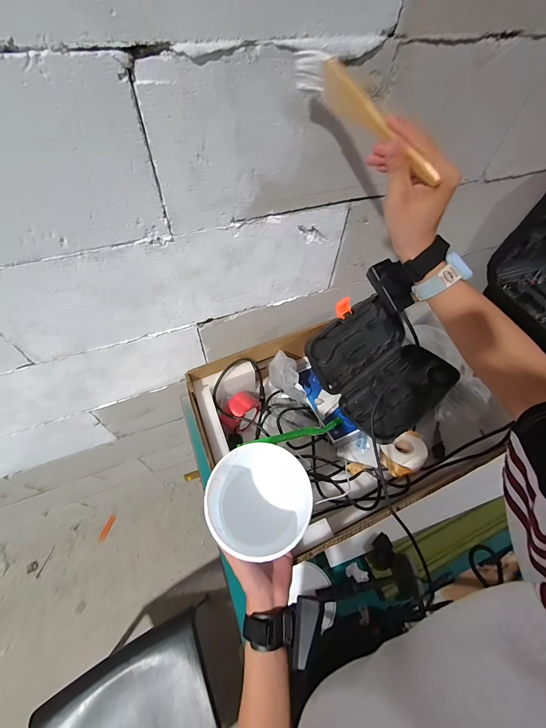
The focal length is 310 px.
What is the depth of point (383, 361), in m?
0.61
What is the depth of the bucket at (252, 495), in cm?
40.6
